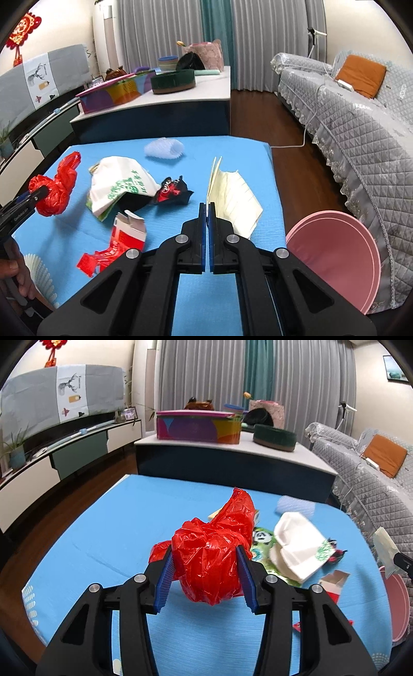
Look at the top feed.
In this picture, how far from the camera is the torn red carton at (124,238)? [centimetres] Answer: 18.1
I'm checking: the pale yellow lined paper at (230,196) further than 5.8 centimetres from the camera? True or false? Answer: true
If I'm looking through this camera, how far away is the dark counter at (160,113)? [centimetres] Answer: 37.6
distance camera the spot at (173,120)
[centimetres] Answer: 38.4
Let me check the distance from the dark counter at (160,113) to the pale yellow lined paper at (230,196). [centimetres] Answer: 31.9
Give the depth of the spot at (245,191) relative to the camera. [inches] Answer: 5.7
